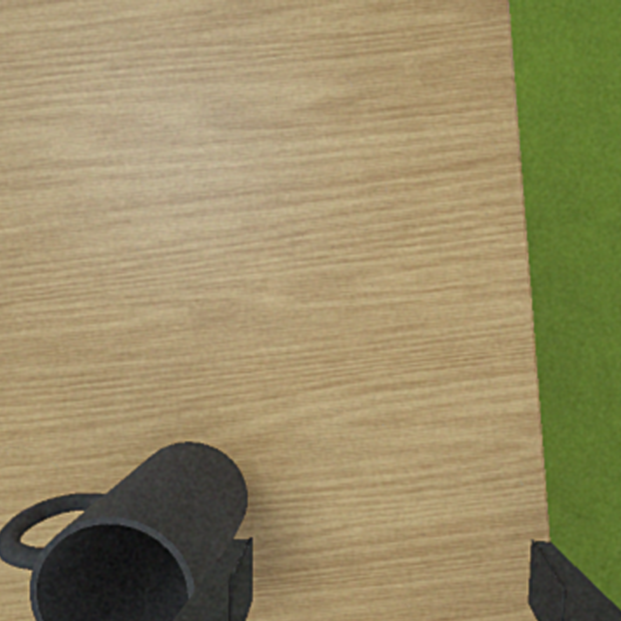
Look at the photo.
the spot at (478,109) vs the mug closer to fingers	the mug
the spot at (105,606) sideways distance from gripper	left 5 inches
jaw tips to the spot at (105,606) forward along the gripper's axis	5 inches
